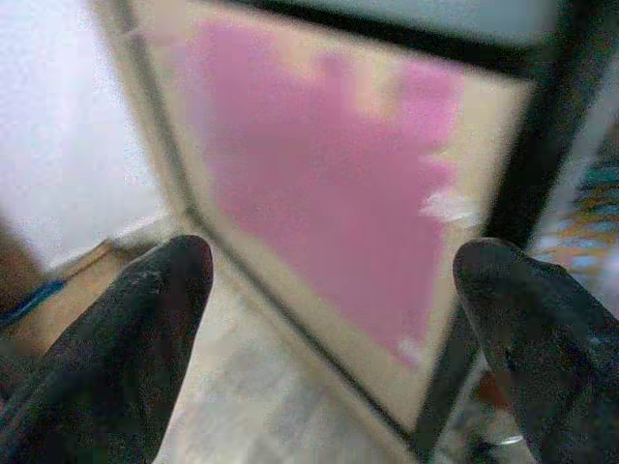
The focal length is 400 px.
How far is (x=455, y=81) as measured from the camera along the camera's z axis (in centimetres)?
26.9

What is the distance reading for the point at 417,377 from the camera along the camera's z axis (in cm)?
52.6

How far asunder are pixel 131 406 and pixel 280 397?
851mm

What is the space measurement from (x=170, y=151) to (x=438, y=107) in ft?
2.65

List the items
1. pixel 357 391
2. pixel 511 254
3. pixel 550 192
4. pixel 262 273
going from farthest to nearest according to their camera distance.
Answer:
pixel 262 273 → pixel 357 391 → pixel 550 192 → pixel 511 254

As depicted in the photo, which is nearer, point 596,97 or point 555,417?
point 555,417

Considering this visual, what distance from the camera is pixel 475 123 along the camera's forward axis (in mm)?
272

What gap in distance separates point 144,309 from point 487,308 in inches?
2.74

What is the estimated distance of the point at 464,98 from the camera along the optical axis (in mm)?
269

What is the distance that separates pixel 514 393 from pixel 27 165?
108.3cm

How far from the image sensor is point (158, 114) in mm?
891

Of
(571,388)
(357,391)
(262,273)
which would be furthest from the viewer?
(262,273)

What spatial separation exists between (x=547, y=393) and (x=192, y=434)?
0.91 meters

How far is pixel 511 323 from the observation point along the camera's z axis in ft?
0.25

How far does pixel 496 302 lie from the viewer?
3.20 inches

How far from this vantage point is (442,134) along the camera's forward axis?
29.7cm

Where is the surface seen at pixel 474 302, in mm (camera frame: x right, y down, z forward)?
(38, 16, 93)

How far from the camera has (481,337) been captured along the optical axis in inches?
3.66

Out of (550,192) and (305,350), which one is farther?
(305,350)

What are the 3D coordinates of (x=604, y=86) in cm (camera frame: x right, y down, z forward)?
(15.4, -7.7, 20.6)

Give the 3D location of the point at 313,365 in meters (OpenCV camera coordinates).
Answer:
(0.003, 0.282, 0.837)

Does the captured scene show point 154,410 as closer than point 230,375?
Yes

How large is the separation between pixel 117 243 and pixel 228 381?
1.751 feet
